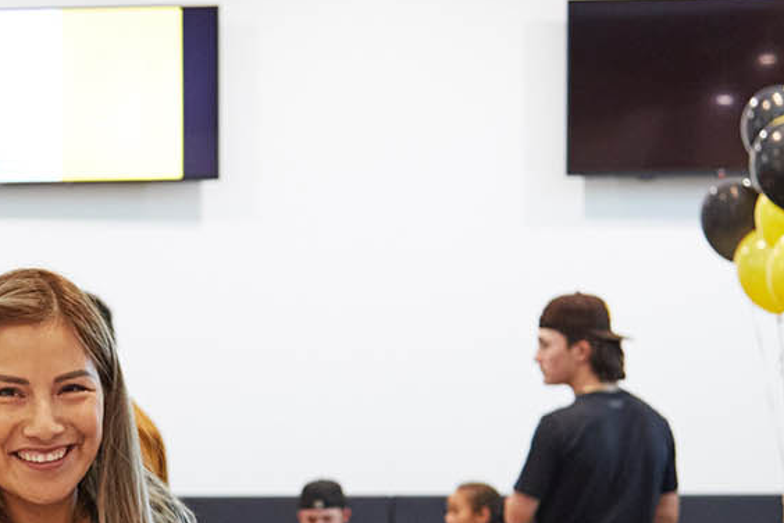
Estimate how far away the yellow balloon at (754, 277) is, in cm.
445.7
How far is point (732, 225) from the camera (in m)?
4.82
